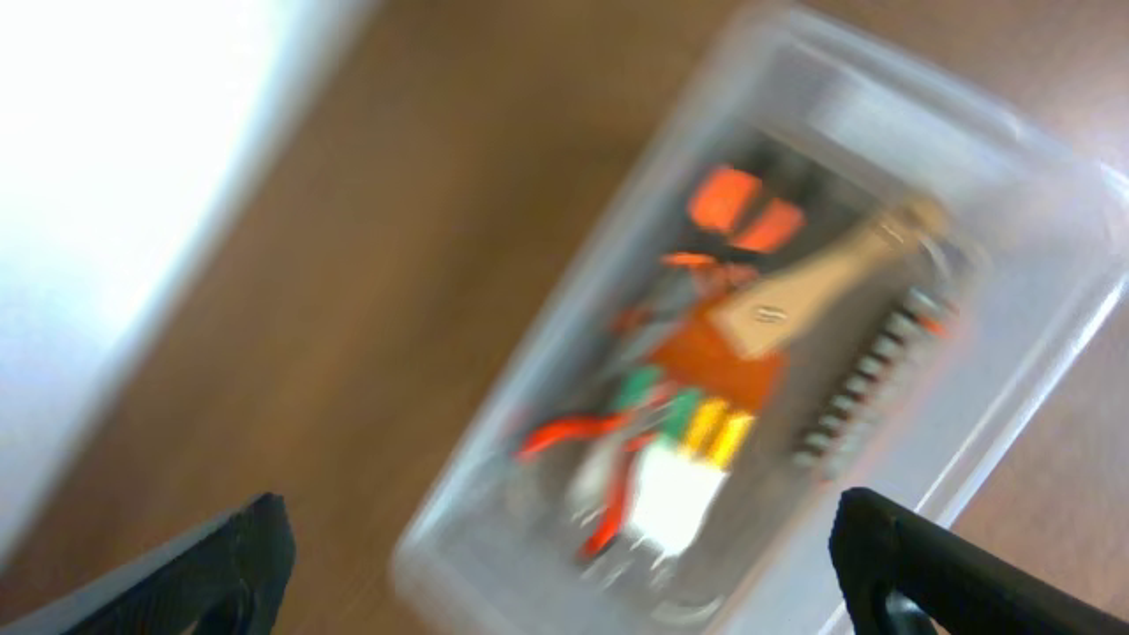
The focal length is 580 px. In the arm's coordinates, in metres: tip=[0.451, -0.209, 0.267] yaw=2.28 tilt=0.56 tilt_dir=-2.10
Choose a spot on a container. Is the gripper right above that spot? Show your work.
Container: pixel (808, 90)
Where the gripper would land: (650, 406)
Offset right in the picture ≈ 0.084 m
Offset up in the picture ≈ 0.167 m
Picture right, in the arm's axes = (cos(yaw), sin(yaw)) = (cos(2.28), sin(2.28)) = (-0.651, 0.759)
Picture up, in the arm's axes = (-sin(yaw), cos(yaw)) = (-0.759, -0.651)
Move = offset right × picture right + offset up × picture up = 0.084 × (-0.651, 0.759) + 0.167 × (-0.759, -0.651) = (-0.181, -0.045) m
New position = tip + move = (0.451, -0.209) + (-0.181, -0.045) = (0.270, -0.254) m
Distance to move = √((-0.181)² + (-0.045)²) = 0.187 m
Lined up (within 0.02 m)? 0.187 ≥ 0.02, so no
